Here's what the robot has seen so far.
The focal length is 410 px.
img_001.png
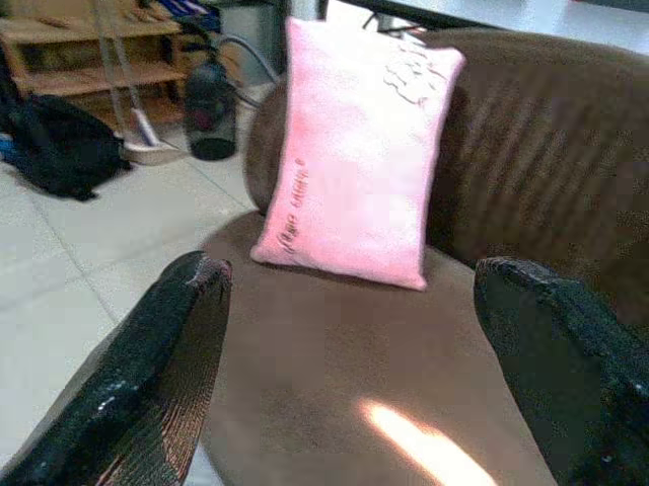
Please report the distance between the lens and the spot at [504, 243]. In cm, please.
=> 65.1 cm
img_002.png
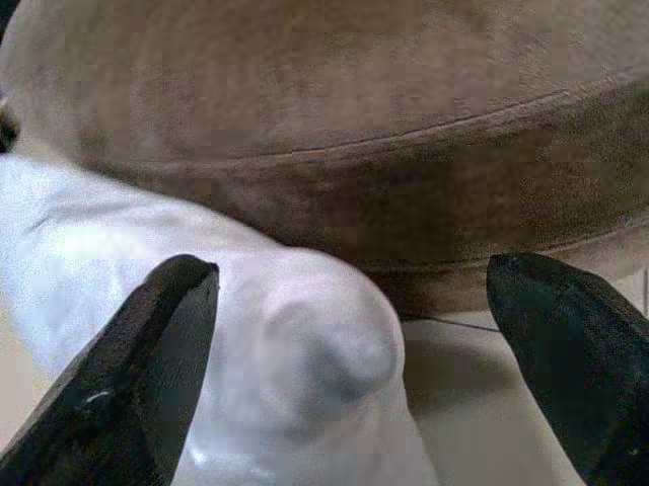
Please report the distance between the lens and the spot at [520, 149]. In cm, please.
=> 16.9 cm
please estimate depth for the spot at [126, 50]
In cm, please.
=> 22.3 cm
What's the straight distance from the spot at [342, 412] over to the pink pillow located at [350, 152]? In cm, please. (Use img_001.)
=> 34.1 cm
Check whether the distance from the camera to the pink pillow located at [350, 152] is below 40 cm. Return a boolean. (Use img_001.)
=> False
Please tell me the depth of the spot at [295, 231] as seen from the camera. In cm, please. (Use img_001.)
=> 59.5 cm
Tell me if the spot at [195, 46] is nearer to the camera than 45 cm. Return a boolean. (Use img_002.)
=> True
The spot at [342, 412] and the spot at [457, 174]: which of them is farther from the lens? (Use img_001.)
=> The spot at [457, 174]
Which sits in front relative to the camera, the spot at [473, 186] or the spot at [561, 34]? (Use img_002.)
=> The spot at [561, 34]
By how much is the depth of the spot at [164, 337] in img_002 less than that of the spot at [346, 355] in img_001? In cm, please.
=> 45.1 cm
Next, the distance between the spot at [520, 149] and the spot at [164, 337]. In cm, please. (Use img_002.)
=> 15.8 cm
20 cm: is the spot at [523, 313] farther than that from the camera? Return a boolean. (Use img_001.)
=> False
